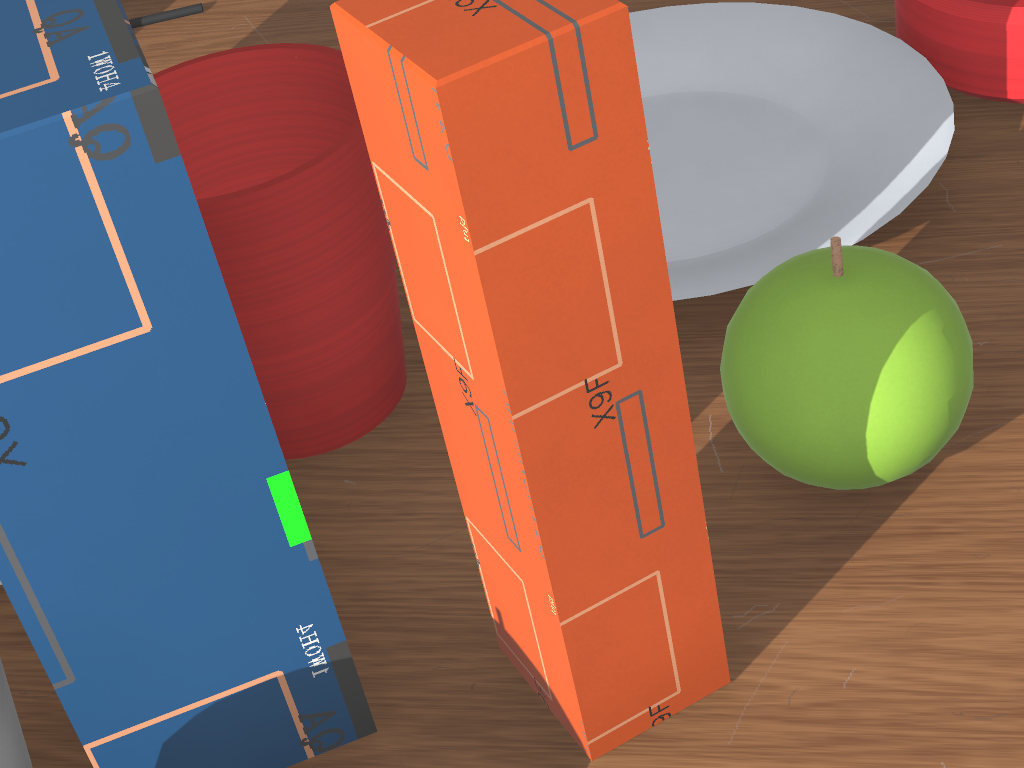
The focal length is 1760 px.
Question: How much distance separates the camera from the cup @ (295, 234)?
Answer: 0.446 m

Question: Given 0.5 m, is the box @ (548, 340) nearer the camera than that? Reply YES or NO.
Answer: YES

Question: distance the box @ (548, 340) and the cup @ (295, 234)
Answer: 0.137 m

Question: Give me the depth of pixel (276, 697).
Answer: 0.395 m

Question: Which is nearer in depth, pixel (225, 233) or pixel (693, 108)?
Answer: Pixel (225, 233)

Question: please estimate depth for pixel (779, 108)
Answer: 0.595 m

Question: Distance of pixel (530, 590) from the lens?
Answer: 0.376 m

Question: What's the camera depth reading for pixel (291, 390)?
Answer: 0.480 m

